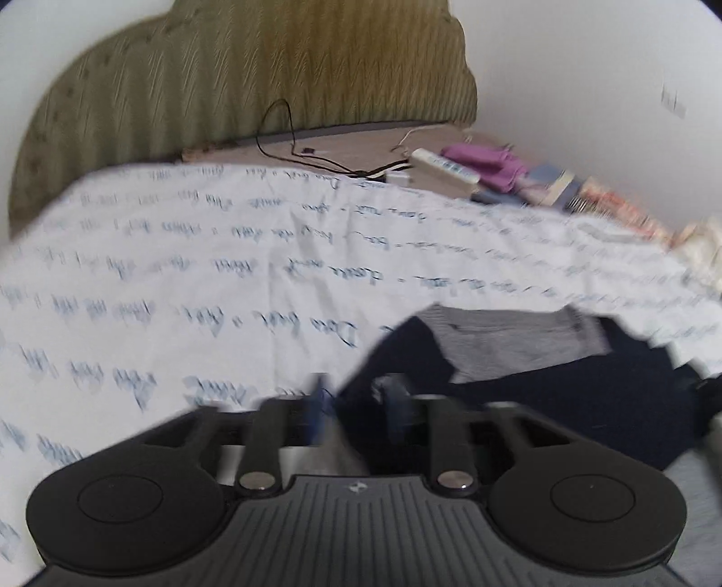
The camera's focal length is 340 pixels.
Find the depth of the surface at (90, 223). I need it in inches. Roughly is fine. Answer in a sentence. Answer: The surface at (90, 223) lies at roughly 11 in from the camera.
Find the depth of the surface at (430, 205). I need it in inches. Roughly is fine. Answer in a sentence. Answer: The surface at (430, 205) lies at roughly 17 in from the camera.
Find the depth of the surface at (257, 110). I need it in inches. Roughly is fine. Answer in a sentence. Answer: The surface at (257, 110) lies at roughly 28 in from the camera.
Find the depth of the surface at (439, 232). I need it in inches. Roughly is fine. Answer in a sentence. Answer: The surface at (439, 232) lies at roughly 15 in from the camera.
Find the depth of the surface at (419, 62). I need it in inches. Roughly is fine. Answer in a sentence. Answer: The surface at (419, 62) lies at roughly 42 in from the camera.
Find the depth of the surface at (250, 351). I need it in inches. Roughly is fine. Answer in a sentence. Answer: The surface at (250, 351) lies at roughly 9 in from the camera.
